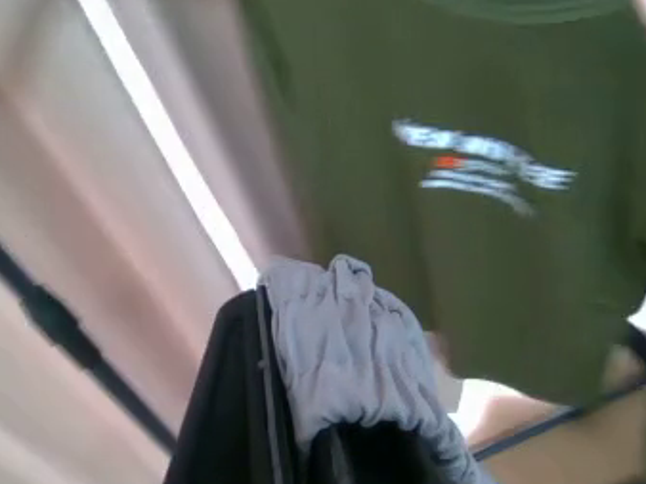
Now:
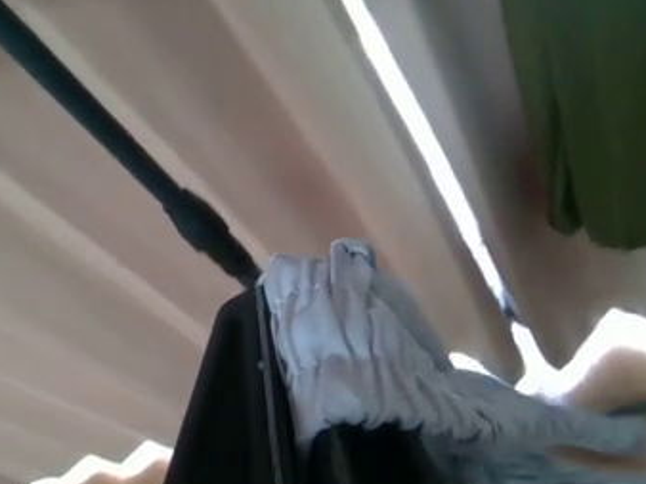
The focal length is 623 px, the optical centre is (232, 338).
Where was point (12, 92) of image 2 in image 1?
out of view
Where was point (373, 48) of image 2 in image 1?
[185, 175]
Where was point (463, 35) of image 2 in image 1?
[253, 166]
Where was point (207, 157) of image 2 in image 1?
[40, 273]
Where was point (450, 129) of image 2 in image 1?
[251, 241]
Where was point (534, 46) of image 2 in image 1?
[307, 175]
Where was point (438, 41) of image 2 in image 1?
[235, 170]
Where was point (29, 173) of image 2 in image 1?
out of view
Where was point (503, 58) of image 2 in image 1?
[285, 185]
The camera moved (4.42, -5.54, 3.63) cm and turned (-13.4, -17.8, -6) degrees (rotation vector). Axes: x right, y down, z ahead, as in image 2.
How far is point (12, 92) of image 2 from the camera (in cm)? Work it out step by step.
Match in image 1: out of view, so can't triangulate
Depth ≈ 56.1 cm
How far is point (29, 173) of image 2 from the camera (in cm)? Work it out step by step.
Match in image 1: out of view, so can't triangulate
Depth ≈ 64.1 cm
